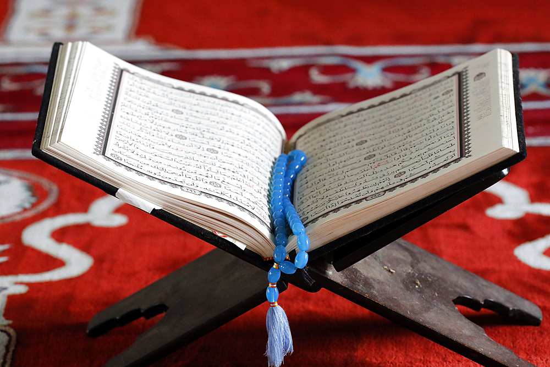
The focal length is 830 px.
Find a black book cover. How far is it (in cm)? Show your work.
Location: (345, 244)
Opposite edges: (35, 155), (523, 158)
Apparent span = √((523 - 35)² + (158 - 155)²) = 488 px
Physical span ≈ 27.4 cm
Distance = focal length · physical span / apparent span = 830 · 27.4 / 488 = 46.6 cm
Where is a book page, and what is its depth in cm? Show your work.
Location: (174, 144)
Opposite edges: (71, 94), (268, 190)
Apparent span = √((268 - 71)² + (190 - 94)²) = 219 px
Physical span ≈ 13.0 cm
Distance = focal length · physical span / apparent span = 830 · 13.0 / 219 = 49.3 cm
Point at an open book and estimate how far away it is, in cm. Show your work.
Location: (244, 144)
Opposite edges: (36, 141), (521, 151)
Apparent span = √((521 - 36)² + (151 - 141)²) = 485 px
Physical span ≈ 28.7 cm
Distance = focal length · physical span / apparent span = 830 · 28.7 / 485 = 49.1 cm
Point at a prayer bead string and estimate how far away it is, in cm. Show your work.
Location: (281, 224)
Opposite edges: (275, 306), (289, 153)
Apparent span = √((289 - 275)² + (306 - 153)²) = 154 px
Physical span ≈ 9.0 cm
Distance = focal length · physical span / apparent span = 830 · 9.0 / 154 = 48.5 cm
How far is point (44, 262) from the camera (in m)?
0.64
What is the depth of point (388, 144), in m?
0.51
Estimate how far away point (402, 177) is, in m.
0.47
